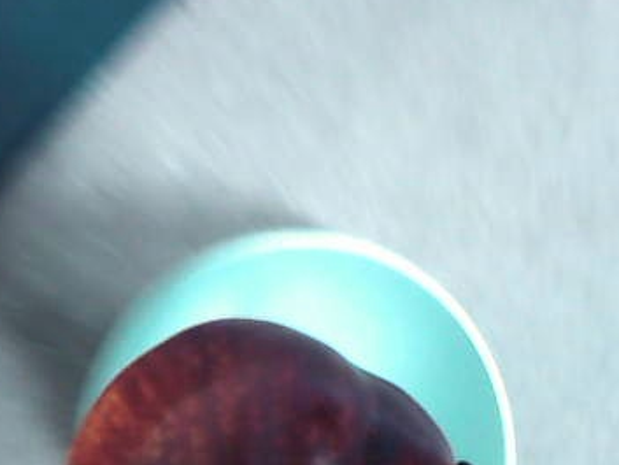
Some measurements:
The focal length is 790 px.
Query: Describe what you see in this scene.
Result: A round, light teal bowl with a pale rim sits on a light grey surface, and a dark reddish-brown rounded object is in or over it, cut off by the bottom of the photo. A dark blue area fills the top left corner.
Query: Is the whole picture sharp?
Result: No, much of it is blurred, especially the background surface.
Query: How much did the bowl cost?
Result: The photo can't show what the bowl cost.
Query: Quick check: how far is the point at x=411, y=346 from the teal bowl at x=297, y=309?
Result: Roughly 0.039 metres in a straight line.
